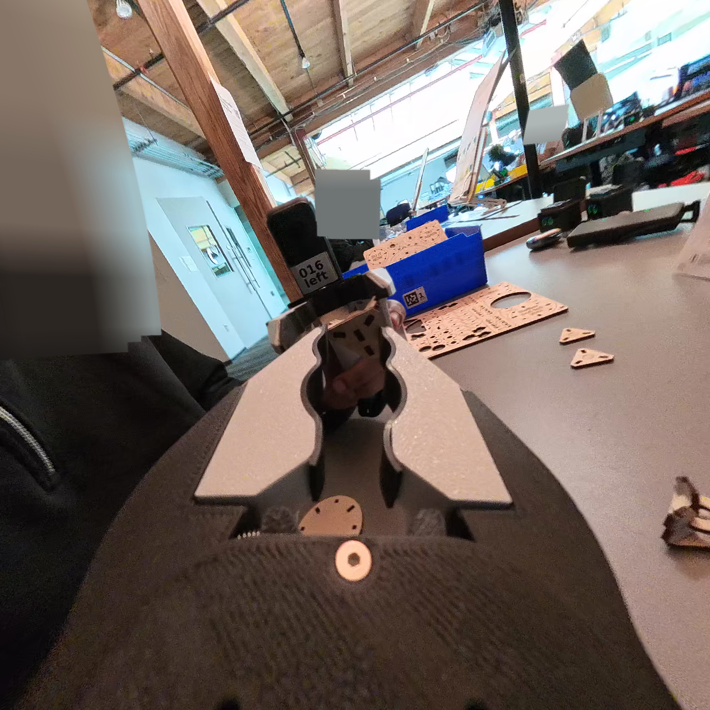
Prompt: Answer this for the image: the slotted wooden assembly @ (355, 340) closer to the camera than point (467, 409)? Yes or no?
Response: no

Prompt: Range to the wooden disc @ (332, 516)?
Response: 21.8 centimetres

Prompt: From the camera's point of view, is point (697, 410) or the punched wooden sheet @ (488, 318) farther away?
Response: the punched wooden sheet @ (488, 318)

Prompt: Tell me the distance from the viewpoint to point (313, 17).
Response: 372.2 centimetres

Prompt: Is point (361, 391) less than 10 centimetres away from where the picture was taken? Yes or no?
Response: no

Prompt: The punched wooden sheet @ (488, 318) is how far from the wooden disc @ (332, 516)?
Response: 31.9 centimetres

